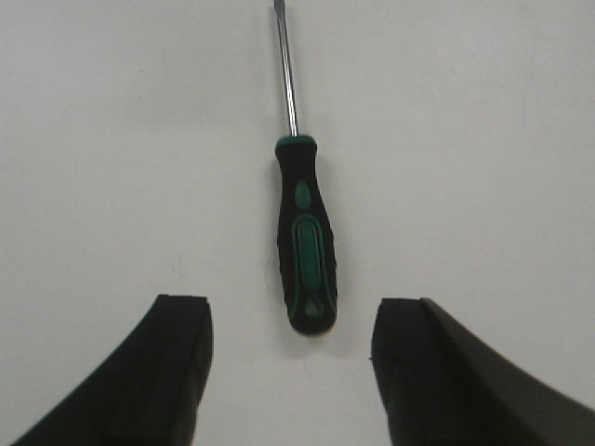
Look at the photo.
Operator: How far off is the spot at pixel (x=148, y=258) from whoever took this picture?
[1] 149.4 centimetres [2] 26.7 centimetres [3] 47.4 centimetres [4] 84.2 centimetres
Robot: [2]
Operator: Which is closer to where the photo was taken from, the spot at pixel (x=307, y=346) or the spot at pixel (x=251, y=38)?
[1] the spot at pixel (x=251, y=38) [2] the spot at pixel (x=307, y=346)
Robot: [2]
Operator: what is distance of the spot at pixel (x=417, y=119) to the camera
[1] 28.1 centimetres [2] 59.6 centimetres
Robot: [1]
